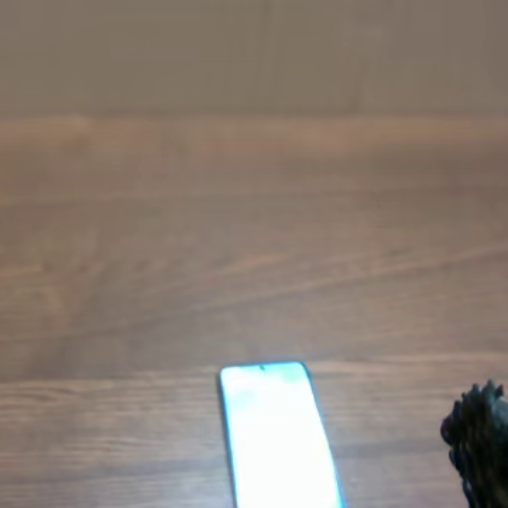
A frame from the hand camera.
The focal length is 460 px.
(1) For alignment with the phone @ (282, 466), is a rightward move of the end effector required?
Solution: Yes.
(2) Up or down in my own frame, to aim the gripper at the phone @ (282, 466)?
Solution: down
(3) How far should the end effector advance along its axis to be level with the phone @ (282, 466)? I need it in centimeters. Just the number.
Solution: 16.7
